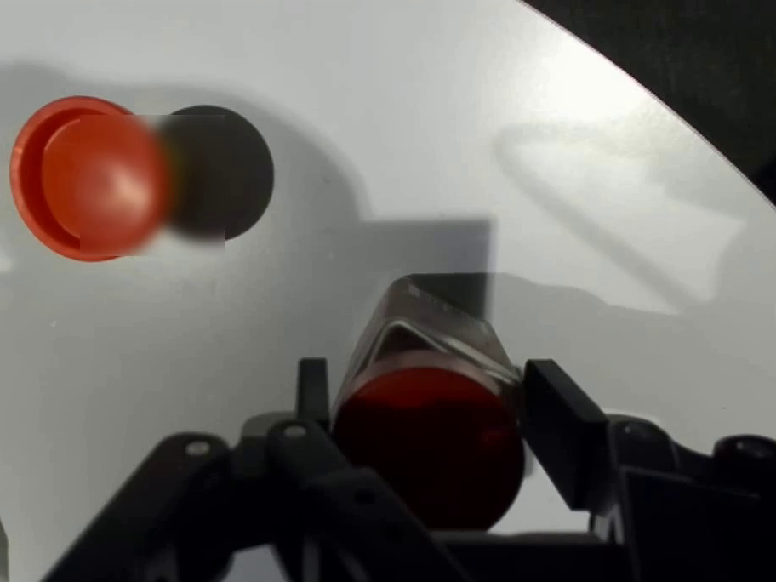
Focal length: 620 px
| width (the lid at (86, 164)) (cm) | 5.1 |
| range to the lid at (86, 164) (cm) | 19.7 |
